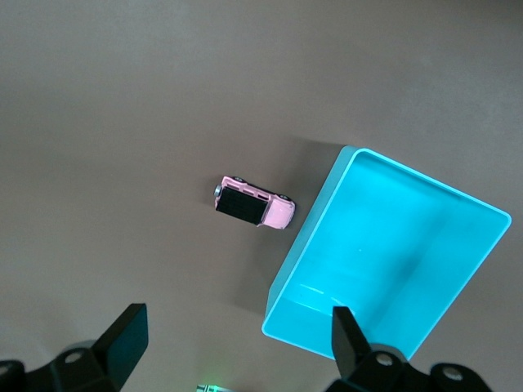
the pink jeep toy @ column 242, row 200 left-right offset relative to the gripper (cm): 1.8 left
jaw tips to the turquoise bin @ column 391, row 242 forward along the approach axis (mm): 371
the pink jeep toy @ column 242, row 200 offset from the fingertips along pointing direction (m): 0.322
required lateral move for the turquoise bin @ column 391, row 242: right
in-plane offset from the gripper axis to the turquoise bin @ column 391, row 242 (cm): 23.4 right, 6.2 down
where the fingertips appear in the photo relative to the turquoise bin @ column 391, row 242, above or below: below
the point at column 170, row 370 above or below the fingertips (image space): below
